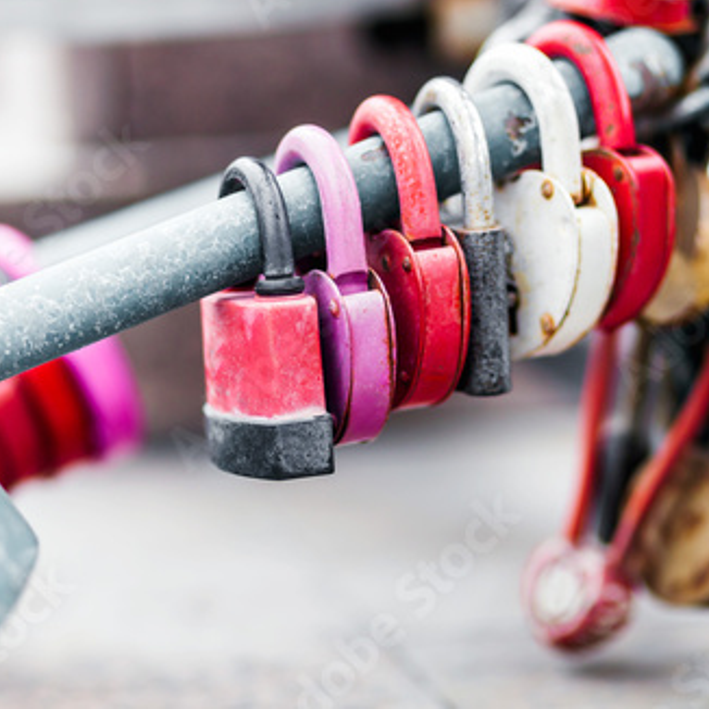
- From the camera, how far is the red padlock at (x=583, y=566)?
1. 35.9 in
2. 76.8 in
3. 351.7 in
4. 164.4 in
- 1
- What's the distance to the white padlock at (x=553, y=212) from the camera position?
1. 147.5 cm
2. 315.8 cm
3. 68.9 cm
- 3
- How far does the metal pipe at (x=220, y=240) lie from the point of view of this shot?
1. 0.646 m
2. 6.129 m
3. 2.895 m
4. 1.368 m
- 1
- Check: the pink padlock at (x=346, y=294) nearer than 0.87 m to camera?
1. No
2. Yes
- 2
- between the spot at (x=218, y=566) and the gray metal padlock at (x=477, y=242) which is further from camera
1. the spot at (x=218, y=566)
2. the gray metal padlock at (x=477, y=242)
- 1
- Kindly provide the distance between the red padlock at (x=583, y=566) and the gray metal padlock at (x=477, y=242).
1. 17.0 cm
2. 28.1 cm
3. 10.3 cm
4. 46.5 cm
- 2
